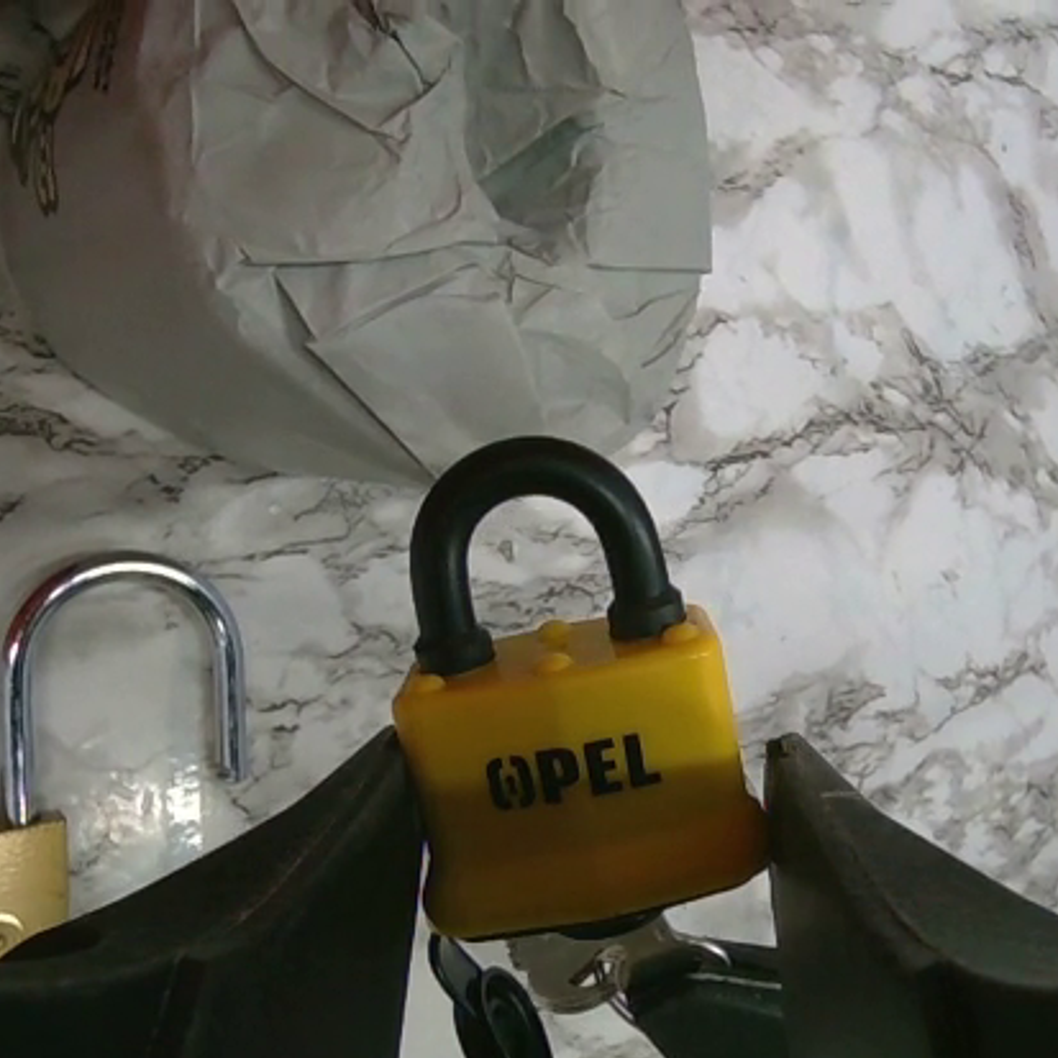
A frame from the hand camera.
Query: After swapping the padlock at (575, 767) with the silver shackle, is the padlock on the left or right side of the silver shackle, as seen by the camera?
Result: Left.
Query: If x runs from the photo's left edge rightward, is the padlock's x minus the silver shackle's x negative?
Result: No.
Query: Would the silver shackle need a longer hook than the padlock to pull it in to the camera?
Result: Yes.
